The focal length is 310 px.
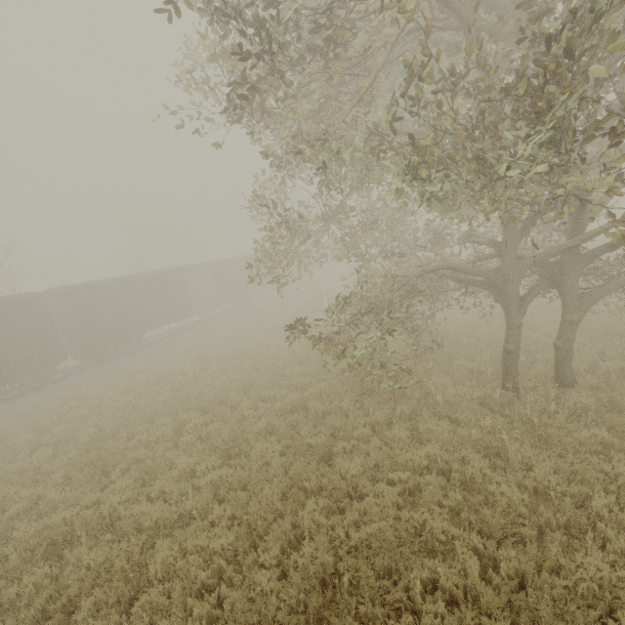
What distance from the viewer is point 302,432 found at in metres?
8.53

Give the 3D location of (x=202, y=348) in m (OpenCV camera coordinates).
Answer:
(-7.12, 2.31, 20.27)

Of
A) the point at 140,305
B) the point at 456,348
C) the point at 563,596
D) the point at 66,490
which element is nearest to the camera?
the point at 563,596

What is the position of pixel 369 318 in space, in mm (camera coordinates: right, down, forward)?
(1697, 189, 9281)

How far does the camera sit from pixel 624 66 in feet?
12.6

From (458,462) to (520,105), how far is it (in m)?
6.50

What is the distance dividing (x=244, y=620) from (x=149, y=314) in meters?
20.2

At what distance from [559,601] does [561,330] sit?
617 cm

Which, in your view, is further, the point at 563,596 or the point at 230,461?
the point at 230,461

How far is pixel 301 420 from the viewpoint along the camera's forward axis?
9359 millimetres

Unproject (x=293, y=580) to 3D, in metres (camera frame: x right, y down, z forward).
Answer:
(-0.29, 4.08, 4.76)

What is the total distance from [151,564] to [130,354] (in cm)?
1759

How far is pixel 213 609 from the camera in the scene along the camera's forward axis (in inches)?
183

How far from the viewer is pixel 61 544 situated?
6535mm

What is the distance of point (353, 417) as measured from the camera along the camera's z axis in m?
9.18

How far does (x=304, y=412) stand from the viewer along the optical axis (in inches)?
399

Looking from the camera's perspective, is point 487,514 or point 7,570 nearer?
point 487,514

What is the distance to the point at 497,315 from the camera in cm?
1544

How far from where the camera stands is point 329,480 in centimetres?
689

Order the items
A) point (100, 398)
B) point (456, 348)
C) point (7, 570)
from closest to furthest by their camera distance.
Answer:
point (7, 570) < point (456, 348) < point (100, 398)

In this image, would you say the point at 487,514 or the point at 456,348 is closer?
the point at 487,514

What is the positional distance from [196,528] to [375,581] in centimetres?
371

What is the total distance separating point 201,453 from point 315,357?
6422mm
